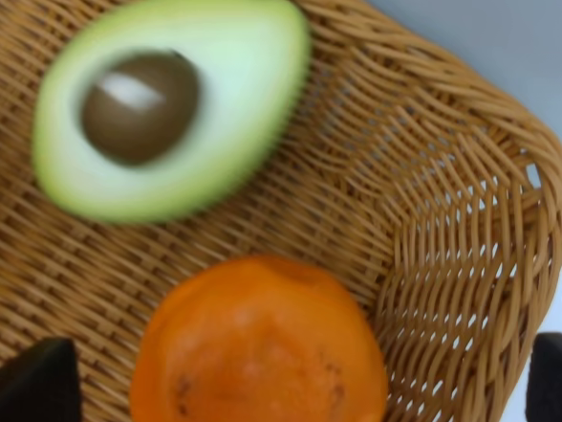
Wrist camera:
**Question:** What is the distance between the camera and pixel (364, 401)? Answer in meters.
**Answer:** 0.16 meters

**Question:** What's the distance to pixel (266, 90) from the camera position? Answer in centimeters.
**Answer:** 17 centimeters

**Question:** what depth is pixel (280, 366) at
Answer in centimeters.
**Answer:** 15 centimeters

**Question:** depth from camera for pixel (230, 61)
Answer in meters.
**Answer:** 0.17 meters

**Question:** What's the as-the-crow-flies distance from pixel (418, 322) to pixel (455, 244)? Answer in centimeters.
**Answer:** 3 centimeters

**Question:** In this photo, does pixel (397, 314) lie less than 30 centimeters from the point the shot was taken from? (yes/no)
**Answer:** yes

